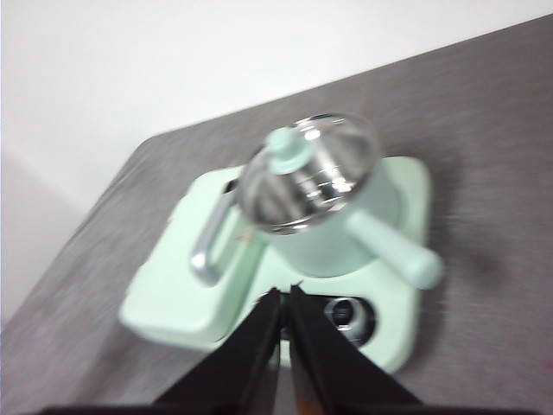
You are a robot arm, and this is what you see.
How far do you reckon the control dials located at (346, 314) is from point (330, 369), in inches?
10.9

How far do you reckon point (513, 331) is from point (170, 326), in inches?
13.1

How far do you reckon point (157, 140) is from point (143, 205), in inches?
11.1

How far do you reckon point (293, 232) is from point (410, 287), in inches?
4.5

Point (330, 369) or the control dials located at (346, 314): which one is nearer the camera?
point (330, 369)

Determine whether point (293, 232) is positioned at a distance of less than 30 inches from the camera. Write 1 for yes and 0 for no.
1

